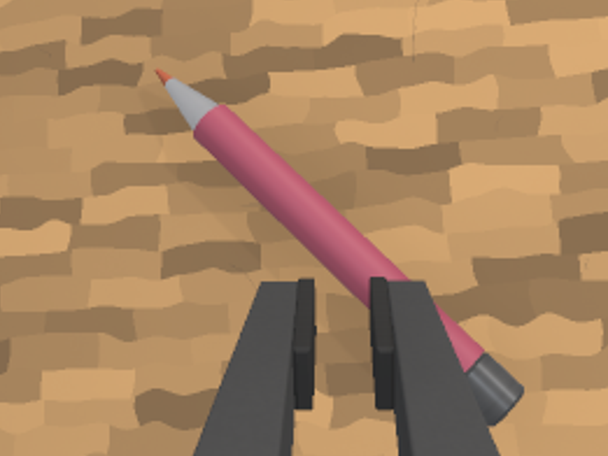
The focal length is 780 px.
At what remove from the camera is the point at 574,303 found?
22.2 centimetres

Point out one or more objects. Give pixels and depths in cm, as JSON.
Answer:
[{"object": "marker", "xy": [327, 231], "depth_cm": 22.3}]

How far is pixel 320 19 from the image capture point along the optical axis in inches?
9.73

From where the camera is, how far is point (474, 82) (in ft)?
0.772

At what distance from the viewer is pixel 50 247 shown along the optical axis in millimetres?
254

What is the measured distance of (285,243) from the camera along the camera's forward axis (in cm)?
24.0

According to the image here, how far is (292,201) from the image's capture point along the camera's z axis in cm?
22.6

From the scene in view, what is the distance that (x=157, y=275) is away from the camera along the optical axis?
24.6cm
